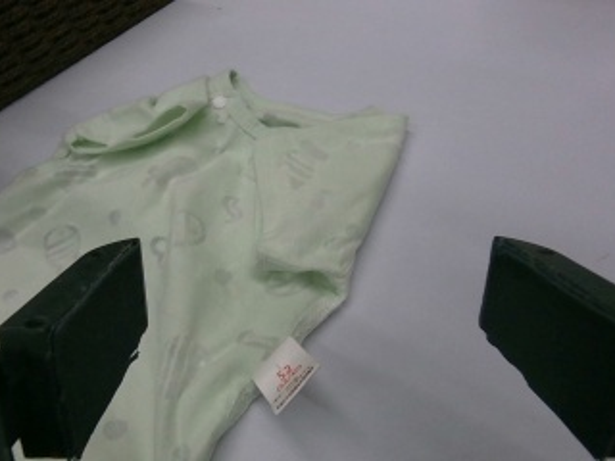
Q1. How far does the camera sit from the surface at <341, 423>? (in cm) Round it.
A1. 14 cm

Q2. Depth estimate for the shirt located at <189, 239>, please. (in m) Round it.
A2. 0.20 m

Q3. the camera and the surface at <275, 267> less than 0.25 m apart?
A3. yes

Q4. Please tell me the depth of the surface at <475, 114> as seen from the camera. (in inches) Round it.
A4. 9 in

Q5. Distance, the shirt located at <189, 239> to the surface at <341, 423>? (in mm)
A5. 110 mm

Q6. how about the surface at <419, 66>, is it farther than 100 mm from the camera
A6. yes

